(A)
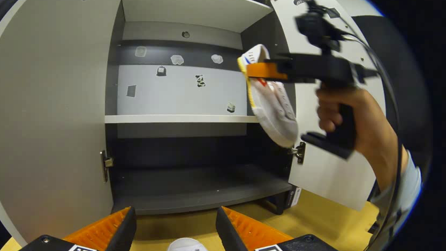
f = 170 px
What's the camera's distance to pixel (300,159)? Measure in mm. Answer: 403 mm, roughly.
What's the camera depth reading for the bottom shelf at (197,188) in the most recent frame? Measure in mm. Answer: I'd estimate 375 mm.
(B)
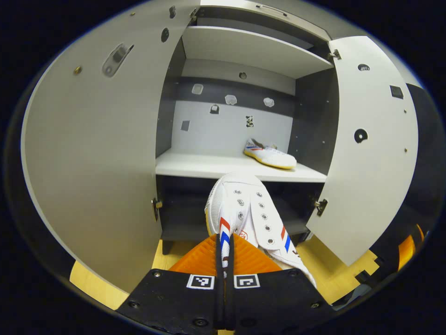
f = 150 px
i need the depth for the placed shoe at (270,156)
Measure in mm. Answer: Looks like 396 mm.
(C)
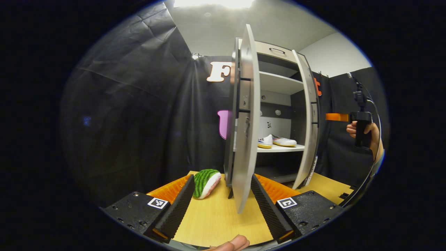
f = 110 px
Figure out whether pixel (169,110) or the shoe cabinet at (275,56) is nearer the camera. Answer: The shoe cabinet at (275,56) is nearer.
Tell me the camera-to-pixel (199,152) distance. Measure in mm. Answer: About 1080 mm from the camera.
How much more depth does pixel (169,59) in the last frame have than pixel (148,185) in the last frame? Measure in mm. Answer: 110 mm more distance.
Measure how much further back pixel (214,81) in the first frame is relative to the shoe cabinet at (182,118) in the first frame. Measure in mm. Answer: It's 321 mm farther away.
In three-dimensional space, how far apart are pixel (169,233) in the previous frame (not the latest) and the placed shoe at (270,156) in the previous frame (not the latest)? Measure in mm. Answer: Somewhere around 358 mm.
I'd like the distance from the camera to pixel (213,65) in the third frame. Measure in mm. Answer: Depth: 1050 mm.
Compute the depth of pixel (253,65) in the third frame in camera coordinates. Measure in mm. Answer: Looks like 232 mm.
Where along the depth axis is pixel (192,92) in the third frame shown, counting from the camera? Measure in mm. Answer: About 1065 mm from the camera.
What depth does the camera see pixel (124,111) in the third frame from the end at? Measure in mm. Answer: Estimated at 488 mm.
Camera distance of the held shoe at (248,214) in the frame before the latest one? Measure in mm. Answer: It's roughly 156 mm from the lens.
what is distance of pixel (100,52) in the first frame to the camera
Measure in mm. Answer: Estimated at 197 mm.
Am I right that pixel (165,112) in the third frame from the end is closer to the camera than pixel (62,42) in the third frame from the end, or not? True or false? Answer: False.
